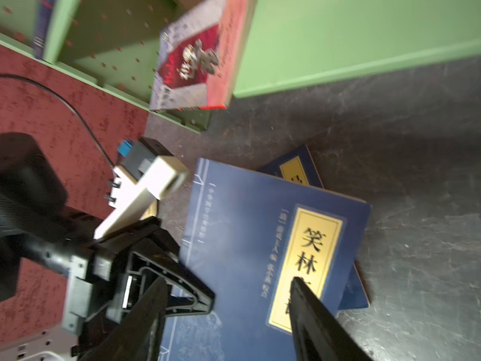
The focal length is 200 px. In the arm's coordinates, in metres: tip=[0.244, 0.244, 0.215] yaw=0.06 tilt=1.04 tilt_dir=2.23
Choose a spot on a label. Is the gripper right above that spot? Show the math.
Label: pixel (315, 231)
Going straight down, the gripper lands at: (304, 277)
Error right in the picture ≈ 0.014 m
Error up in the picture ≈ 0.031 m
Picture right, in the arm's axes = (cos(yaw), sin(yaw)) = (cos(0.06), sin(0.06)) = (0.998, 0.060)
Picture up, in the arm's axes = (-sin(yaw), cos(yaw)) = (-0.060, 0.998)
Move = error right · picture right + error up · picture up = 0.014 · (0.998, 0.060) + 0.031 · (-0.060, 0.998) = (0.012, 0.032) m
Goal = tip + move = (0.244, 0.244) + (0.012, 0.032) = (0.256, 0.276) m
Distance to move = √(0.012² + 0.032²) = 0.034 m
Lined up (within 0.02 m)? 0.034 ≥ 0.02, so no
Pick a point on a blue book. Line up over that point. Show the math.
Blue book: pixel (269, 229)
Going straight down, the gripper lands at: (304, 277)
Error right in the picture ≈ -0.015 m
Error up in the picture ≈ 0.032 m
Picture right, in the arm's axes = (cos(yaw), sin(yaw)) = (cos(0.06), sin(0.06)) = (0.998, 0.060)
Picture up, in the arm's axes = (-sin(yaw), cos(yaw)) = (-0.060, 0.998)
Move = error right · picture right + error up · picture up = -0.015 · (0.998, 0.060) + 0.032 · (-0.060, 0.998) = (-0.017, 0.031) m
Goal = tip + move = (0.244, 0.244) + (-0.017, 0.031) = (0.227, 0.275) m
Distance to move = √((-0.017)² + 0.031²) = 0.035 m
Already lined up (within 0.02 m)? 0.035 ≥ 0.02, so no
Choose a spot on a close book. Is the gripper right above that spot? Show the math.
Close book: pixel (203, 40)
Going straight down, the gripper lands at: (304, 277)
Error right in the picture ≈ -0.087 m
Error up in the picture ≈ 0.261 m
Picture right, in the arm's axes = (cos(yaw), sin(yaw)) = (cos(0.06), sin(0.06)) = (0.998, 0.060)
Picture up, in the arm's axes = (-sin(yaw), cos(yaw)) = (-0.060, 0.998)
Move = error right · picture right + error up · picture up = -0.087 · (0.998, 0.060) + 0.261 · (-0.060, 0.998) = (-0.102, 0.255) m
Goal = tip + move = (0.244, 0.244) + (-0.102, 0.255) = (0.142, 0.499) m
Distance to move = √((-0.102)² + 0.255²) = 0.275 m
Lined up (within 0.02 m)? 0.275 ≥ 0.02, so no
